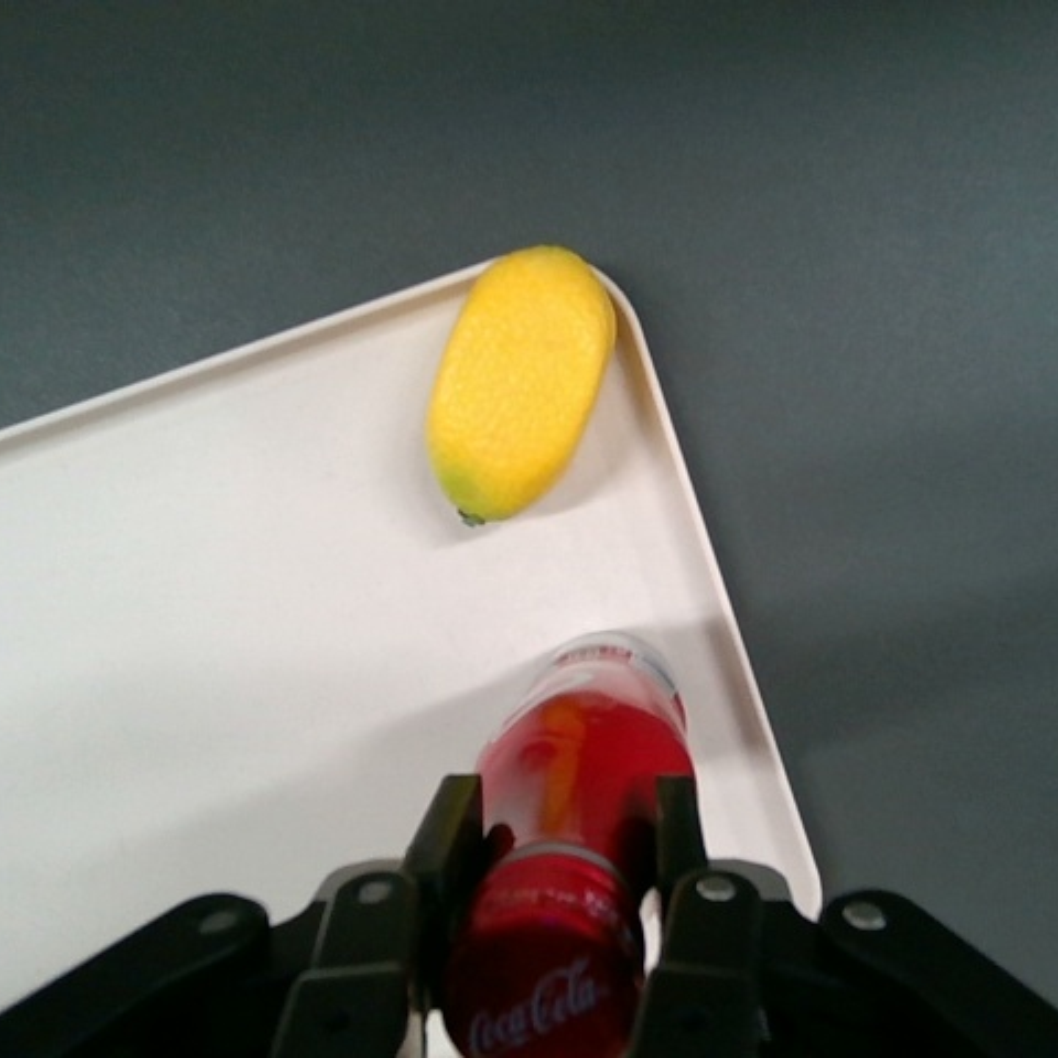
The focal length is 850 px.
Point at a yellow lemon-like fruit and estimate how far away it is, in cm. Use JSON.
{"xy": [534, 331], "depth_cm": 23.8}
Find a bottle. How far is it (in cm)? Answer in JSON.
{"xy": [543, 979], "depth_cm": 11.3}
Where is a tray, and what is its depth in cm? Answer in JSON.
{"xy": [206, 629], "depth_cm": 28.9}
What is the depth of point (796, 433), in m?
0.292
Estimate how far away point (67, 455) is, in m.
0.280
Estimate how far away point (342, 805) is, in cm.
29.7
